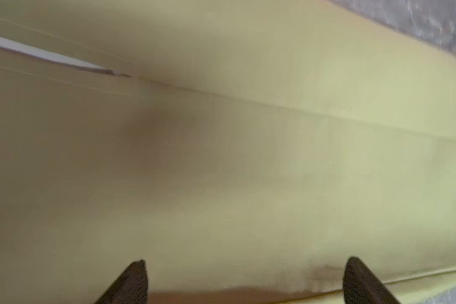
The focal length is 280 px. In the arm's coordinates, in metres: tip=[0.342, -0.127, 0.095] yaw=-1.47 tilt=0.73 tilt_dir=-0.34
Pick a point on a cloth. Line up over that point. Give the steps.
Cloth: at (291, 141)
Going straight down, the gripper lands at: (199, 228)
Offset right in the image ≈ 0.059 m
Offset up in the image ≈ 0.049 m
Image right, in the arm's axes = (cos(yaw), sin(yaw)) = (cos(-1.47), sin(-1.47)) = (0.101, -0.995)
Image up, in the arm's axes = (-sin(yaw), cos(yaw)) = (0.995, 0.101)
Move = offset right * image right + offset up * image up = 0.059 * (0.101, -0.995) + 0.049 * (0.995, 0.101) = (0.055, -0.054) m
Goal = tip + move = (0.342, -0.127) + (0.055, -0.054) = (0.397, -0.181) m
Distance to move = sqrt(0.055^2 + (-0.054)^2) = 0.077 m
Lined up before the move (within 0.02 m)? 0.077 >= 0.02, so no
